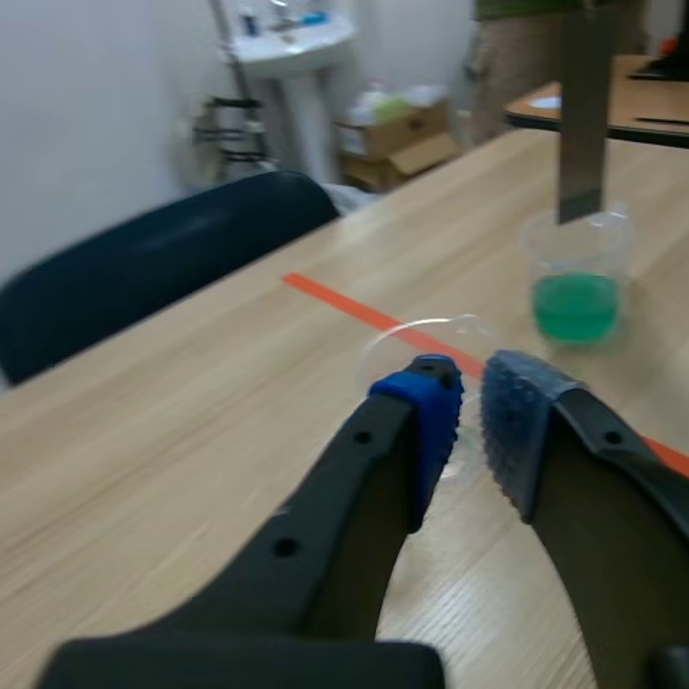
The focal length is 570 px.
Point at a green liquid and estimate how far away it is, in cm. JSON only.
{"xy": [576, 305], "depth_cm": 45.8}
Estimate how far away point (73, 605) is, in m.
0.35
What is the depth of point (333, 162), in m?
2.39
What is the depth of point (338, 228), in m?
0.73
